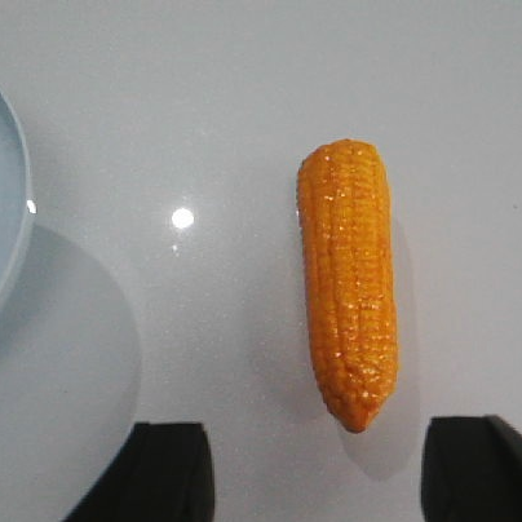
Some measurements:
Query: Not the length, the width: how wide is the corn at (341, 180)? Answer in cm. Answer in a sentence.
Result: A grasp on the corn at (341, 180) requires a jaw opening of about 3.7 cm.
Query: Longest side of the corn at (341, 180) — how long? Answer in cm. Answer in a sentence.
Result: The estimate for the length of the corn at (341, 180) is 13.1 cm.
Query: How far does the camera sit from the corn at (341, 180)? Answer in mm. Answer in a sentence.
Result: The corn at (341, 180) lies at roughly 285 mm from the camera.
